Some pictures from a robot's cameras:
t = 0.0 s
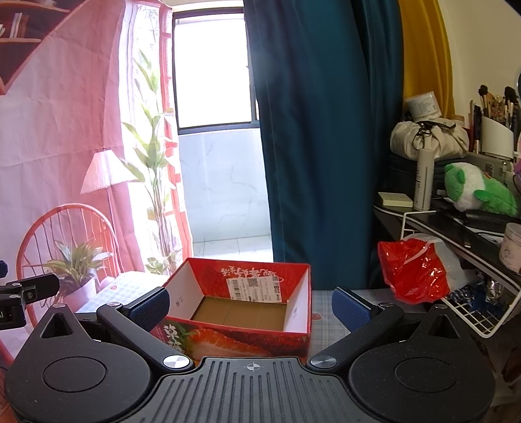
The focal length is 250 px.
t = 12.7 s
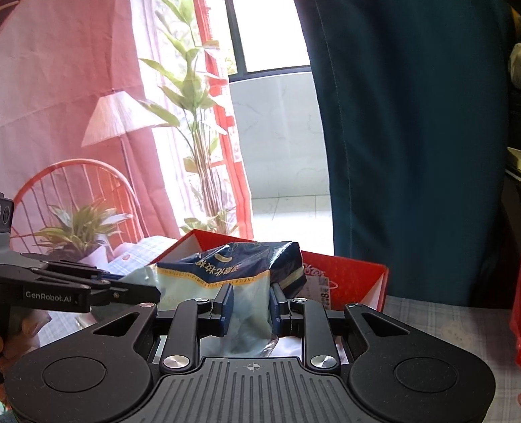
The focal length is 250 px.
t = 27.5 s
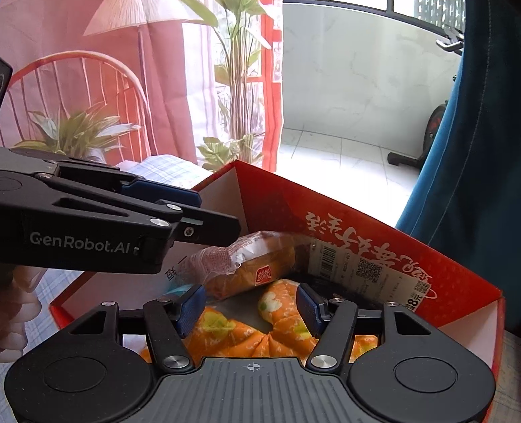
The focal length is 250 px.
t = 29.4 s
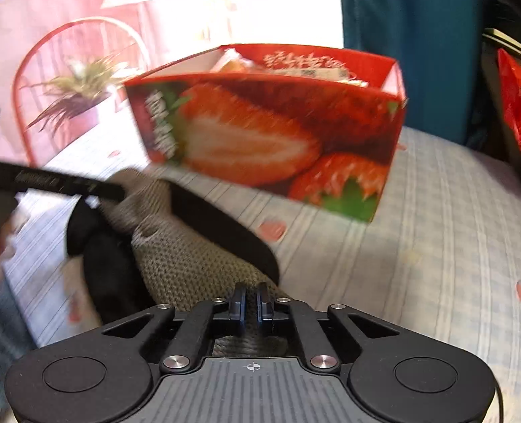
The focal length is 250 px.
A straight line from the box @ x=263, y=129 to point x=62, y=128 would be 55.4 centimeters long.
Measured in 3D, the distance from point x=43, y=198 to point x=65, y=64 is 34.3 centimeters.
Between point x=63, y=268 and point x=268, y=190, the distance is 25.0 centimeters.
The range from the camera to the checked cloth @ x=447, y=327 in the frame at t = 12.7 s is 28.4 centimeters.
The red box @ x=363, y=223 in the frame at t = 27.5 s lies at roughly 20.4 centimeters from the camera.
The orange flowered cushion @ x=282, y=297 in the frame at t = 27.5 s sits 18.8 centimeters from the camera.
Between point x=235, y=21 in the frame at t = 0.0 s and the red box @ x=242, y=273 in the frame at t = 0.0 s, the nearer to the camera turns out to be the red box @ x=242, y=273 in the frame at t = 0.0 s.
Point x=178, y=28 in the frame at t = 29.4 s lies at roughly 62.7 centimeters from the camera.
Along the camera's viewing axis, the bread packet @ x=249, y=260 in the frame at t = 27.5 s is 18.9 centimeters out.
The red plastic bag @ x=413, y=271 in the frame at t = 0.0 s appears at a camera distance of 42.2 centimeters.
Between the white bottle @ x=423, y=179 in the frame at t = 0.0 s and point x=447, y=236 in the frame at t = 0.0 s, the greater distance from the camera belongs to the white bottle @ x=423, y=179 in the frame at t = 0.0 s.
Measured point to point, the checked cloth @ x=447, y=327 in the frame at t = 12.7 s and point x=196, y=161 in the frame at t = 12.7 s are 84.0 centimeters apart.
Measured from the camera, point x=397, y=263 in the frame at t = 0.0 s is 43.6 centimeters away.
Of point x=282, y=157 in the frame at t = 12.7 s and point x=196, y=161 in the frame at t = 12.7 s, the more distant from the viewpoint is point x=282, y=157 in the frame at t = 12.7 s.
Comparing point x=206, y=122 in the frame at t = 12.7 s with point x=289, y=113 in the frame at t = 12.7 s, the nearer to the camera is point x=206, y=122 in the frame at t = 12.7 s.
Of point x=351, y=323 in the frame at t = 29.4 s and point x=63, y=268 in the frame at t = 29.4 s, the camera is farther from point x=63, y=268 in the frame at t = 29.4 s.
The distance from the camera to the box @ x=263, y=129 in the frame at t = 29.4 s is 21.5 centimeters.
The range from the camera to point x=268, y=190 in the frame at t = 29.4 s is 26.4 centimeters.
